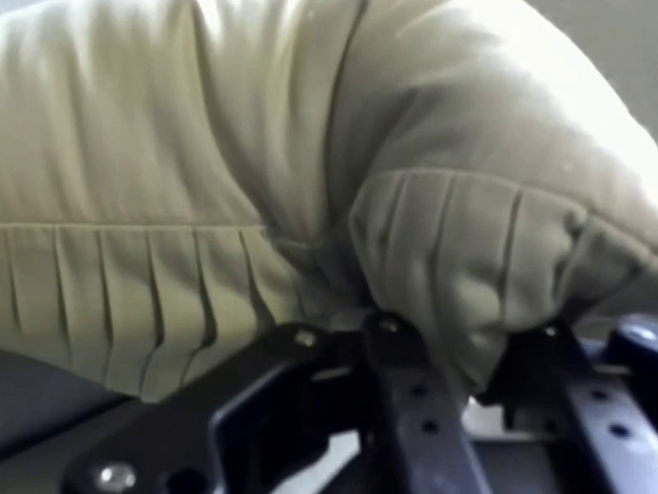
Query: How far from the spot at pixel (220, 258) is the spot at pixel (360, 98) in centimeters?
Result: Around 5.0 cm.
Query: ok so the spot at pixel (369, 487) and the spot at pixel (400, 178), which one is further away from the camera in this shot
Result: The spot at pixel (400, 178).
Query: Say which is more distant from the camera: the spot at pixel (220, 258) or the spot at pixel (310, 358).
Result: The spot at pixel (220, 258).
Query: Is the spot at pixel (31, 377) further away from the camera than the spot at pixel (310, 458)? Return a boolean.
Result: True
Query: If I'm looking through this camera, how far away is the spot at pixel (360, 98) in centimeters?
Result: Around 13.5 cm.
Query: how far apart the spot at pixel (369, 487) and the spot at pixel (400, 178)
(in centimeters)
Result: Around 6.4 cm.
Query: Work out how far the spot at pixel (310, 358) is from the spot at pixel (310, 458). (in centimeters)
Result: Around 2.3 cm.
